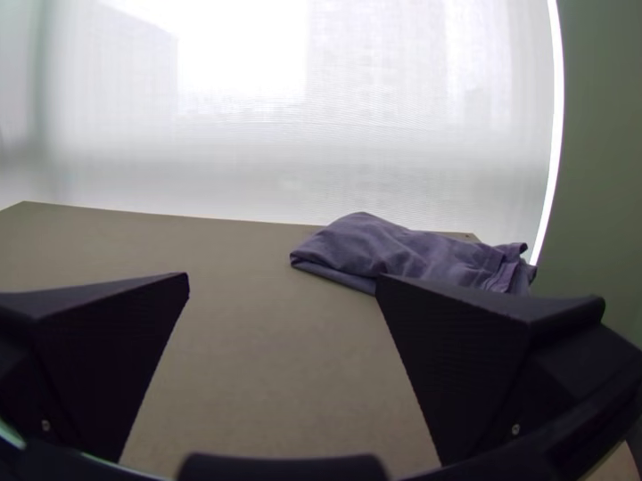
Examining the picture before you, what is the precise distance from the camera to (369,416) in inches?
8.18

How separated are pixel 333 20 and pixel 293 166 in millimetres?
318

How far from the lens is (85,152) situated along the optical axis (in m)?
0.602

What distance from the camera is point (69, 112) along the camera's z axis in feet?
1.819

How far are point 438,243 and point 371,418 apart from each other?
0.269 metres

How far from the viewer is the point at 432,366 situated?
0.246 ft

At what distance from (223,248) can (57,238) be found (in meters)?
0.349

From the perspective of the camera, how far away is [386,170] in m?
0.621

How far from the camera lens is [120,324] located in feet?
0.201

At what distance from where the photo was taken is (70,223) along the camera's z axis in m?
0.500

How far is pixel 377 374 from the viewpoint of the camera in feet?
0.821

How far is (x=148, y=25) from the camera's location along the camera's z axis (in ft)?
1.579

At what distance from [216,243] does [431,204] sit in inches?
17.99

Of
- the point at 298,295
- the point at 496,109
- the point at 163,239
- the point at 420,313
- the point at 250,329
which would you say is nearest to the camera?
the point at 420,313

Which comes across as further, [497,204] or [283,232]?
[497,204]

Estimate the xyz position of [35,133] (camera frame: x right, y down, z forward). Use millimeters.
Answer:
(-846, -295, 569)

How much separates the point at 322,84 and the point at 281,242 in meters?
0.324

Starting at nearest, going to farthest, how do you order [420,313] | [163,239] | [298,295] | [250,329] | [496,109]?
[420,313] → [250,329] → [298,295] → [163,239] → [496,109]

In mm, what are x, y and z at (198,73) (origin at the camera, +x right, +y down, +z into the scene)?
(-253, -349, 536)

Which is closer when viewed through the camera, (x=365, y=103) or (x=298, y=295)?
(x=298, y=295)

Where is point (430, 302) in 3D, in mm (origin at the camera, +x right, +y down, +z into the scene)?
(29, 17, 78)

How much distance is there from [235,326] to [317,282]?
129 millimetres

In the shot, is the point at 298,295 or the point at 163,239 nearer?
the point at 298,295
